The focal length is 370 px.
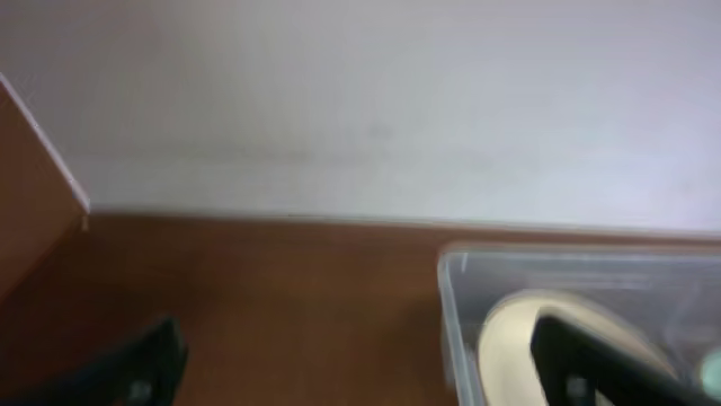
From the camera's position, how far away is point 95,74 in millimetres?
492

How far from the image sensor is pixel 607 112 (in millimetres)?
470

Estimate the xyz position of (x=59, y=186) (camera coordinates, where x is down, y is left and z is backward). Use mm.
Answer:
(-28, 496, -592)

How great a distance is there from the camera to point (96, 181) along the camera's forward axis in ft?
2.016

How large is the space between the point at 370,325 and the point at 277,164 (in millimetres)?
275

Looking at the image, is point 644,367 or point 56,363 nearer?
point 644,367

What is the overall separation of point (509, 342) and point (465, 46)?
0.339 meters

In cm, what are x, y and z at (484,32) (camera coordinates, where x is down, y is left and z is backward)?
(-19.8, -14.2, -42.0)

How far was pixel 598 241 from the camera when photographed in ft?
1.873

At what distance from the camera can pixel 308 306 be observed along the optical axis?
0.493 m

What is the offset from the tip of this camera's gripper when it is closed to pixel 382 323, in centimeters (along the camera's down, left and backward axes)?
(12.0, -2.7, -37.6)

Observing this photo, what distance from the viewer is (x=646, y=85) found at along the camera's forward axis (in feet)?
1.457

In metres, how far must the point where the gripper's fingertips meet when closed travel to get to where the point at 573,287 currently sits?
0.400

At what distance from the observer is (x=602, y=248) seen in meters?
0.560

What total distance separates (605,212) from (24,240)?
89.1cm

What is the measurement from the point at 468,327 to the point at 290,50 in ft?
1.345

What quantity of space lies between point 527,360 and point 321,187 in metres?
0.368

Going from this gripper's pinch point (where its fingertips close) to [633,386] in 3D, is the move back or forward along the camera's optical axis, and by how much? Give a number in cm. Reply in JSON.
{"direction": "back", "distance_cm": 3.3}

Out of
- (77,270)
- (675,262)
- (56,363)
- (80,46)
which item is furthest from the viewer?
(77,270)

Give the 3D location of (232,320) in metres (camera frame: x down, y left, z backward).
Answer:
(0.153, 0.170, -0.479)

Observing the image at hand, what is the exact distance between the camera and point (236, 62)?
467 mm

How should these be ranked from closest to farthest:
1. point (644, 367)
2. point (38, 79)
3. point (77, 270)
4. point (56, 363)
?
point (644, 367)
point (56, 363)
point (38, 79)
point (77, 270)

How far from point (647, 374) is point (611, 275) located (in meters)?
0.404

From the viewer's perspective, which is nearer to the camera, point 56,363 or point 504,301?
point 504,301

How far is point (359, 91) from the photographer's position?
479mm

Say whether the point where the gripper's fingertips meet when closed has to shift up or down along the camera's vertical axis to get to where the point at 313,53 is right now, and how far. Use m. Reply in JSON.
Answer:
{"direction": "up", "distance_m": 0.220}

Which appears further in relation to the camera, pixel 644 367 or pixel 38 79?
pixel 38 79
